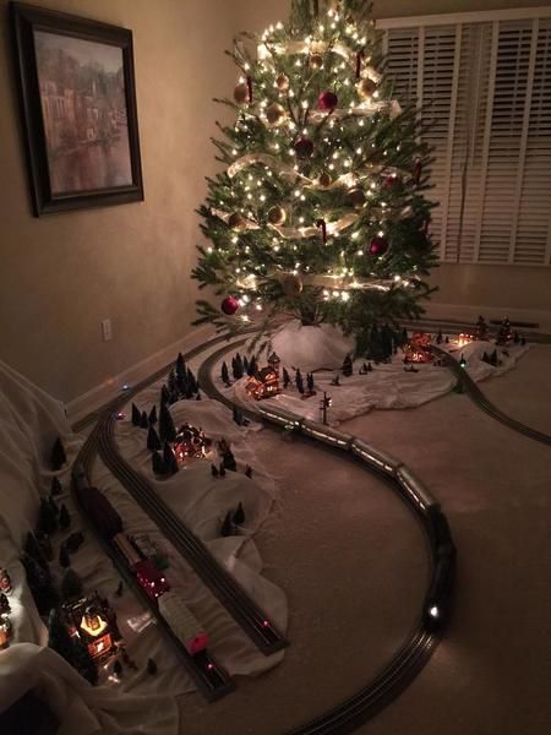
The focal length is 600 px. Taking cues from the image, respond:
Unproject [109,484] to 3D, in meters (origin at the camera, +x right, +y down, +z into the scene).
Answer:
(-0.74, 0.52, 2.71)

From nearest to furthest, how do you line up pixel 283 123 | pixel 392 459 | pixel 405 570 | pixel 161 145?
pixel 405 570 < pixel 392 459 < pixel 283 123 < pixel 161 145

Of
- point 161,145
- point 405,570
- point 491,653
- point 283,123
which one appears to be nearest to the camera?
point 491,653

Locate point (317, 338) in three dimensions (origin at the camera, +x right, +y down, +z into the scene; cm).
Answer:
(27, -19, 391)

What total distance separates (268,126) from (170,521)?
7.39 ft

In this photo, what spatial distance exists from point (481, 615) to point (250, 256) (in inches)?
93.9

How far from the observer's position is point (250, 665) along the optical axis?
1.77 m

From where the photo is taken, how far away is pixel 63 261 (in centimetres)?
330

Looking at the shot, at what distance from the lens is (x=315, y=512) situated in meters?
2.51

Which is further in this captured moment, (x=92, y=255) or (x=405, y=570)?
(x=92, y=255)

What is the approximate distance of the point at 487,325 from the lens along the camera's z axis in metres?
4.86

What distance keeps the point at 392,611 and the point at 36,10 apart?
9.95ft

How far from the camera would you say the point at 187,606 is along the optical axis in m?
1.99

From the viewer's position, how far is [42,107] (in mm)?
2975

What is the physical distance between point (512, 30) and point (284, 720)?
184 inches

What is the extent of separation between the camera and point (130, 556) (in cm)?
217

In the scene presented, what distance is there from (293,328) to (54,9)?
7.24 ft

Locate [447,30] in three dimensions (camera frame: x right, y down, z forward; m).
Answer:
(1.28, -2.51, 4.49)

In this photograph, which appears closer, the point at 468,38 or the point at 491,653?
the point at 491,653

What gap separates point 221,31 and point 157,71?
1031 mm

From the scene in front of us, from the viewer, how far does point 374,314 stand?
11.8 feet

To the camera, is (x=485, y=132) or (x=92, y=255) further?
(x=485, y=132)

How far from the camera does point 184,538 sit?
7.61 feet
